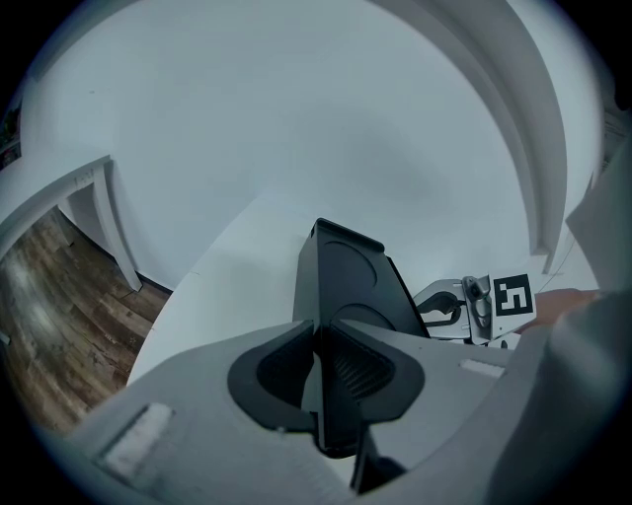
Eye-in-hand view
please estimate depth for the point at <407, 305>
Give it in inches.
6.3 in

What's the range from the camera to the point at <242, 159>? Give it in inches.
11.2 in

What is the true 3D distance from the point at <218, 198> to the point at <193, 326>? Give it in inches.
13.1 in

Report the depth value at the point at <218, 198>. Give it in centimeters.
33.4 cm

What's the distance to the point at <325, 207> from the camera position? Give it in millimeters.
359 mm

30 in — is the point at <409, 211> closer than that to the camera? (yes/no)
Yes

